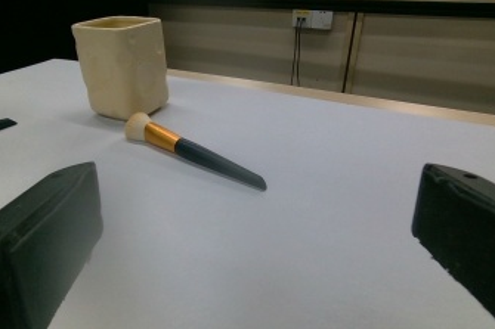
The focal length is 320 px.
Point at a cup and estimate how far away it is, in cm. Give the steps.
Position in the image: (120, 42)
Edges: (83, 74), (164, 58)
Apparent span = sqrt((164 - 83)^2 + (74 - 58)^2) = 83 px
True span: about 9.5 cm
Distance from the camera = focal length * true span / apparent span = 320 * 9.5 / 83 = 36.6 cm
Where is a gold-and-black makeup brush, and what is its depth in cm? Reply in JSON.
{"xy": [144, 130], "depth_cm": 33.2}
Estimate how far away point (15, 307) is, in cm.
5.4
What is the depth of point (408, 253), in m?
0.204
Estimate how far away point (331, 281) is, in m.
0.188
